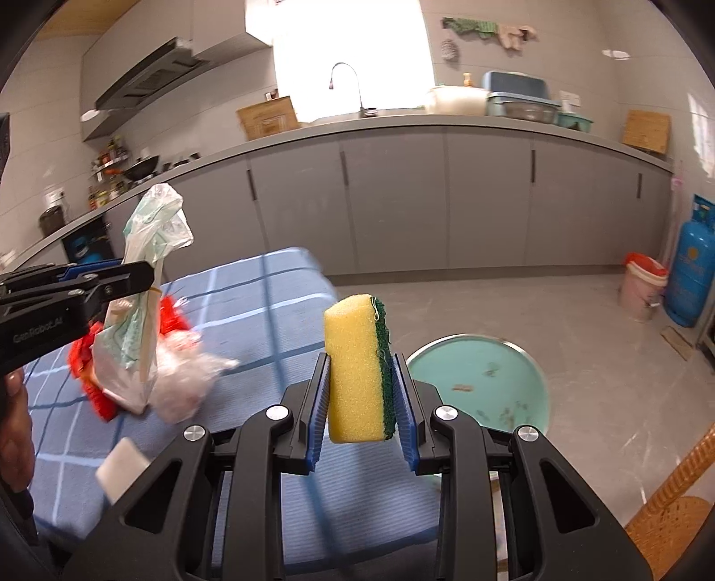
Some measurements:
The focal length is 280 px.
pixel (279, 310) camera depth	14 inches.
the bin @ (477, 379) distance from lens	16 inches.
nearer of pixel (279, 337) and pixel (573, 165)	Pixel (279, 337).
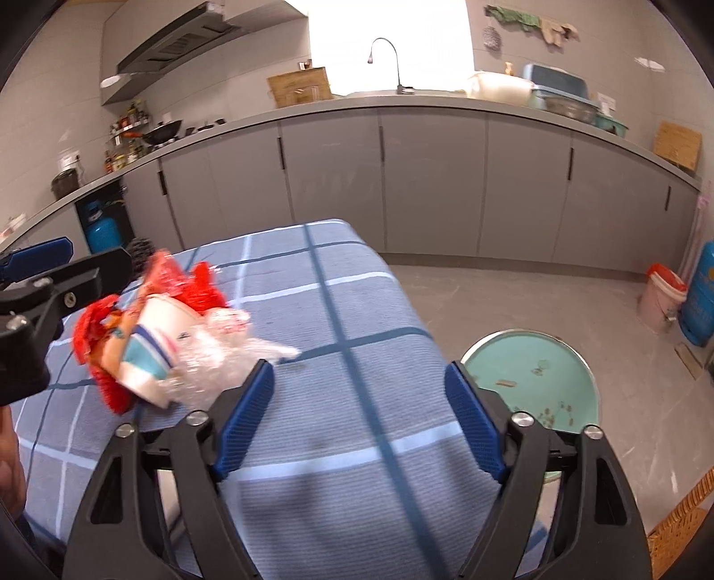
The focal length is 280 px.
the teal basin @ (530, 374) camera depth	15 inches.
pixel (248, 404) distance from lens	3 inches.
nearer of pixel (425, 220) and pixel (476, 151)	Pixel (476, 151).
